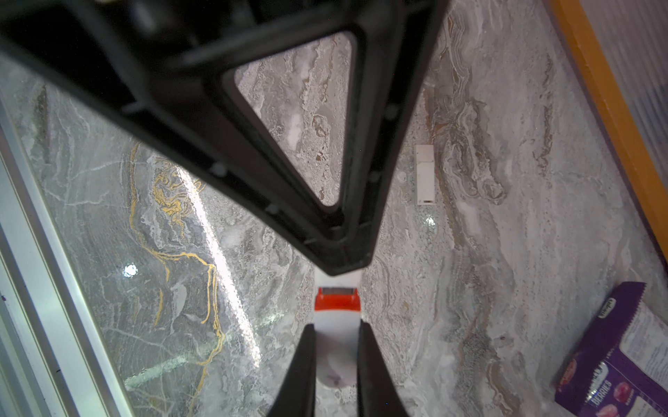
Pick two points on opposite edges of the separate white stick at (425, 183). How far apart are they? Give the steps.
True span ≈ 5.5 cm
Edge pixels: (424, 145), (426, 204)
Span in the image = √((426 - 424)² + (204 - 145)²) = 59 px
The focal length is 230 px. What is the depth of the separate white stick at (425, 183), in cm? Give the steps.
Depth = focal length × true span / span in the image = 230 × 5.5 / 59 = 21.4 cm
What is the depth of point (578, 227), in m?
0.248
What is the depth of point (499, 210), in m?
0.241
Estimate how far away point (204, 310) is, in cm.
21.6
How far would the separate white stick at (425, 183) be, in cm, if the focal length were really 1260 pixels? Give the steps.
Depth = focal length × true span / span in the image = 1260 × 5.5 / 59 = 117.5 cm
